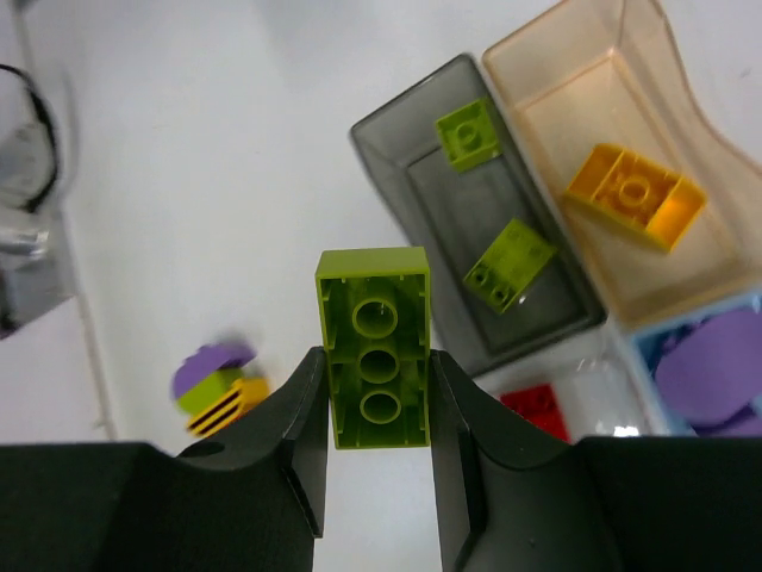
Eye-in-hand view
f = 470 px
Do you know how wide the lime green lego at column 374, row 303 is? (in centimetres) 3.0
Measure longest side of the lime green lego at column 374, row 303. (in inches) 2.4
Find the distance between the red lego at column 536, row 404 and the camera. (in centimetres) 26.4
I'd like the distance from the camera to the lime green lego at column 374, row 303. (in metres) 0.139
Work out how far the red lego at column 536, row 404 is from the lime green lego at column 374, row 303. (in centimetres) 16.3
